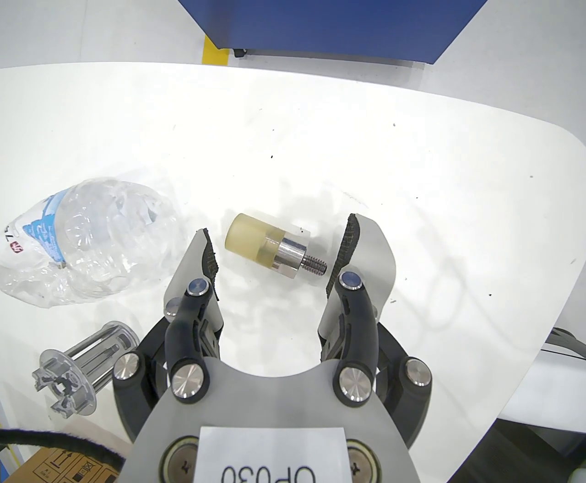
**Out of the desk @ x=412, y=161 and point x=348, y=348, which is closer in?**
point x=348, y=348

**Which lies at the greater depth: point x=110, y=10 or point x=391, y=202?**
point x=110, y=10

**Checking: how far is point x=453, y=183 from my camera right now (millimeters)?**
109 millimeters

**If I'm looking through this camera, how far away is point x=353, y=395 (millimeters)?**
52 millimeters

